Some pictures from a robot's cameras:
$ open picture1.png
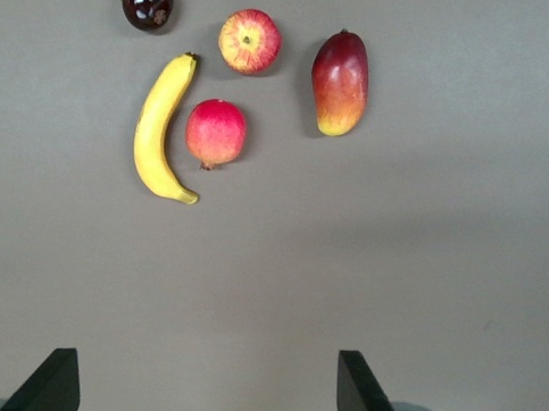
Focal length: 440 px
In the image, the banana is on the left.
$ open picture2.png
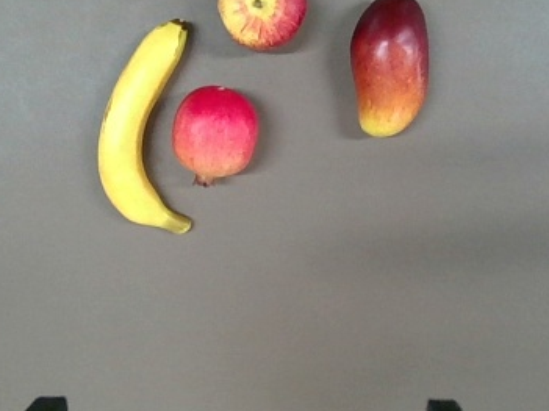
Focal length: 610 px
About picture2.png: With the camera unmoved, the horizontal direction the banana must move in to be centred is right.
